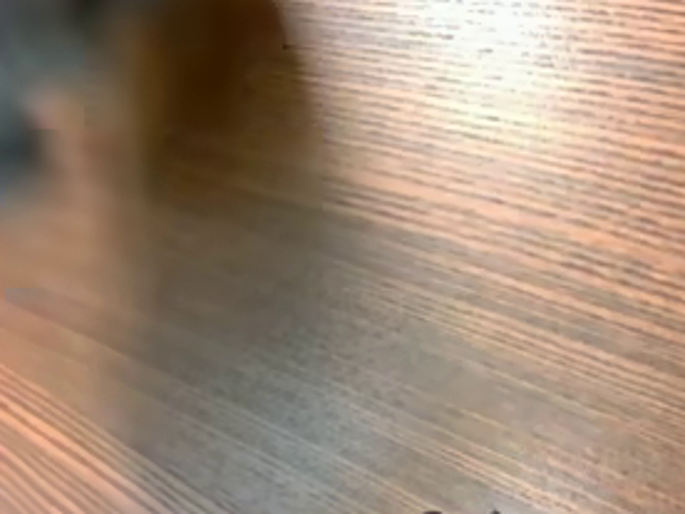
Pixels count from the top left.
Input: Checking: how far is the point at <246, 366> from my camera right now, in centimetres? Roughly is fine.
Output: 29
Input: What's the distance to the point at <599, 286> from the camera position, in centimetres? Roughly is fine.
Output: 20
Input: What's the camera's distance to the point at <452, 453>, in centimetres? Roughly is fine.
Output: 23
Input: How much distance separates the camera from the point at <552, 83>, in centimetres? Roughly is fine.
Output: 20
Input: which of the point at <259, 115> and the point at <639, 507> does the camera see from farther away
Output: point at <259, 115>
